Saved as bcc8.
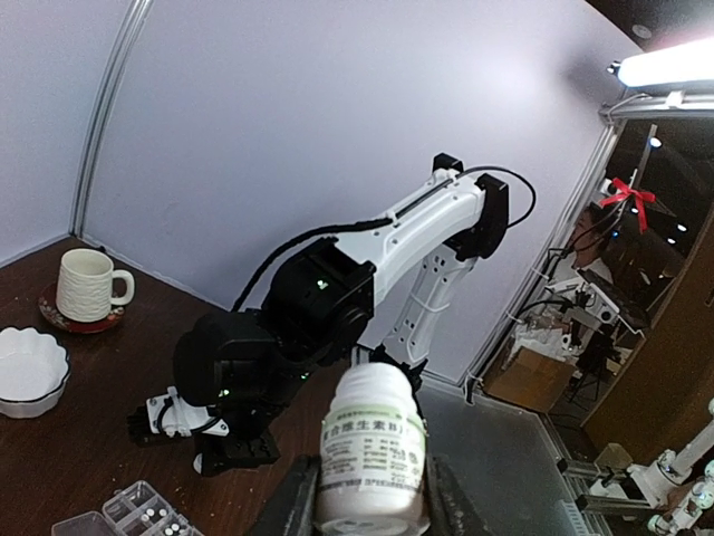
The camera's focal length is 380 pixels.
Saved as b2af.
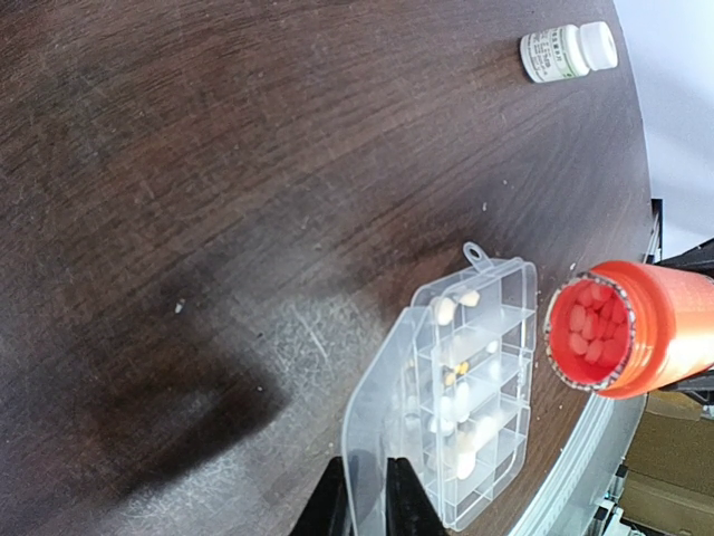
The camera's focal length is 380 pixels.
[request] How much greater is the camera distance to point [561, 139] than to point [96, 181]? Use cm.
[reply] approximately 14.3 cm
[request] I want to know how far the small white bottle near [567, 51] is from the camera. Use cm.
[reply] approximately 15.0 cm
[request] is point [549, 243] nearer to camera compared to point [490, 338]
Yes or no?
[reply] no
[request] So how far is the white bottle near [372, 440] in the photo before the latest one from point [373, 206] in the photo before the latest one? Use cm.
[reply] approximately 66.7 cm
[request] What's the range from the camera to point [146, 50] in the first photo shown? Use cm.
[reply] approximately 60.5 cm
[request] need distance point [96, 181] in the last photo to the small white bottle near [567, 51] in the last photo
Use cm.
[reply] approximately 20.6 cm
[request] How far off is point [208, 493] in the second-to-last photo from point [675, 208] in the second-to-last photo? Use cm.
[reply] approximately 451.2 cm
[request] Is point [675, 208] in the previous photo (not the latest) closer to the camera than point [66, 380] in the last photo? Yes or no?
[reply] no
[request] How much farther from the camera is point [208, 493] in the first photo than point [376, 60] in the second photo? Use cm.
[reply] 25.1 cm
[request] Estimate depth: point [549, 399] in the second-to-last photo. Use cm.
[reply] approximately 88.2 cm
